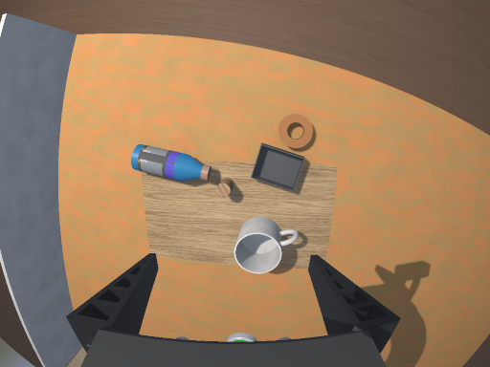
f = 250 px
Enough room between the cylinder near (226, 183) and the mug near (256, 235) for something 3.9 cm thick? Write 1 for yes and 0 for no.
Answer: 1
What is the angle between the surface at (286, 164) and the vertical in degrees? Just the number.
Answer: 90
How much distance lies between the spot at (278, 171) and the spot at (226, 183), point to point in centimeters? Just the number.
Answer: 10.6
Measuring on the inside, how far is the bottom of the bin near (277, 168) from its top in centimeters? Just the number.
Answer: 2.5
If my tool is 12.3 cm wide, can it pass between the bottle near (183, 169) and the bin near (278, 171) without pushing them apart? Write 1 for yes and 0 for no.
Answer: 0
